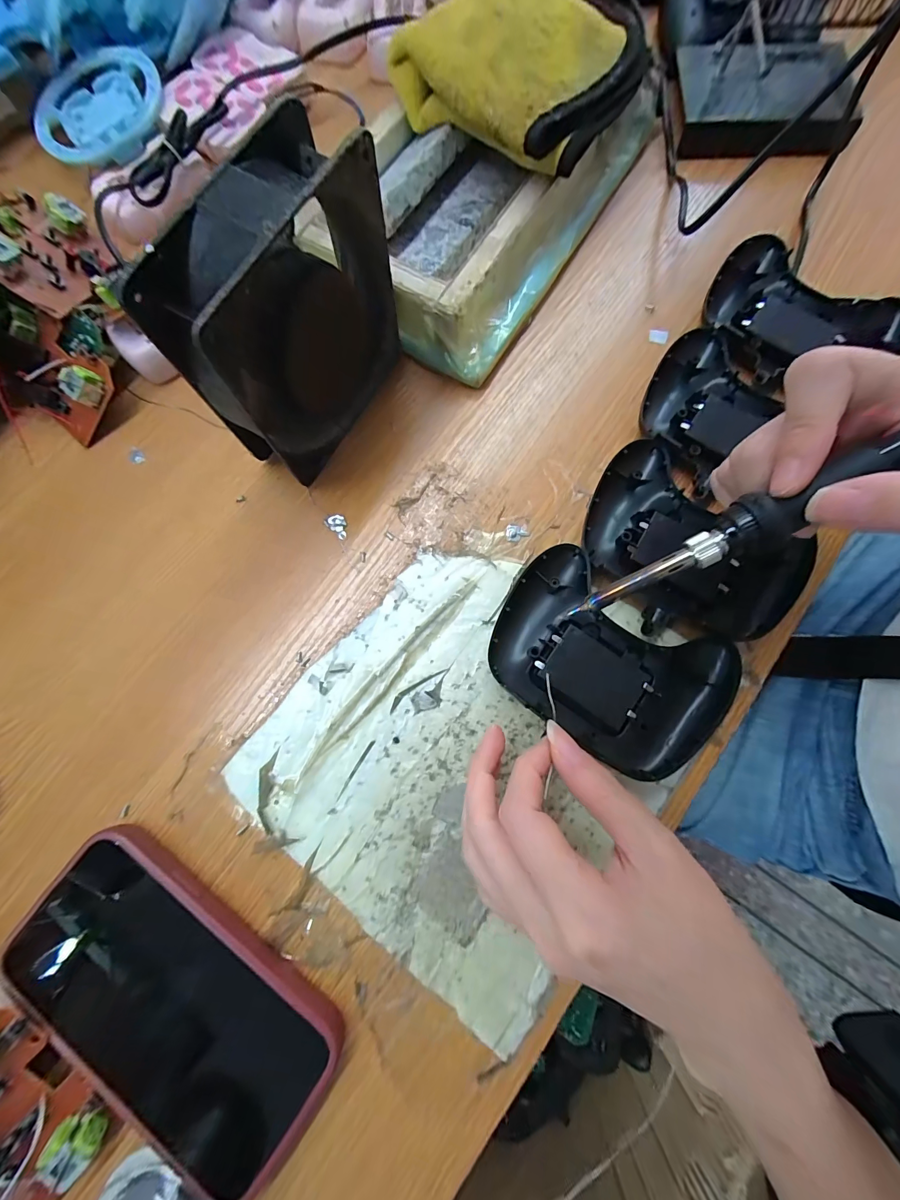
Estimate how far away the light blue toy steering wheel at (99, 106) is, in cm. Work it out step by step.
Edge pixels: (35, 106), (162, 106)
Physical span ≈ 10.0 cm
Apparent span = 162 - 35 = 127 px
Focal length ≈ 390 px
Depth = focal length · physical span / apparent span = 390 · 10.0 / 127 = 30.7 cm
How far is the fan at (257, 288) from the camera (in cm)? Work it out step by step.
Edge pixels: (369, 133), (166, 360)
Physical span ≈ 16.2 cm
Apparent span = √((369 - 166)² + (360 - 133)²) = 305 px
Depth = focal length · physical span / apparent span = 390 · 16.2 / 305 = 20.7 cm
